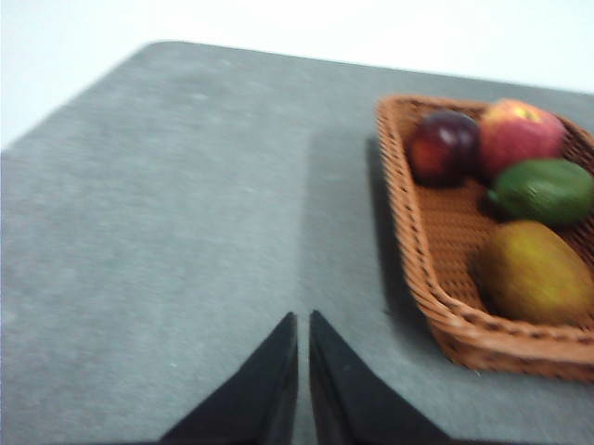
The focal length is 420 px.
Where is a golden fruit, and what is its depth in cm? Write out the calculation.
Location: (534, 271)
Edges: (502, 314), (569, 247)
Size in the image = √((569 − 502)² + (314 − 247)²) = 95 px
Actual size ≈ 5.7 cm
Distance = focal length × actual size / size in the image = 420 × 5.7 / 95 = 25.2 cm
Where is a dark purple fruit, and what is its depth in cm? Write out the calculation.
Location: (445, 147)
Edges: (442, 109), (442, 186)
Size in the image = 186 − 109 = 77 px
Actual size ≈ 6.7 cm
Distance = focal length × actual size / size in the image = 420 × 6.7 / 77 = 36.5 cm
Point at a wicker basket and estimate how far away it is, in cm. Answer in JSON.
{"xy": [418, 269], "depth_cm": 22.2}
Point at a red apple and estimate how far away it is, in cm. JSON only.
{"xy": [519, 134], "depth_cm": 35.2}
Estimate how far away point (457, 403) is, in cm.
22.8
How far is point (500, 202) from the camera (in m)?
0.332
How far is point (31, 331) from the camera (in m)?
0.236
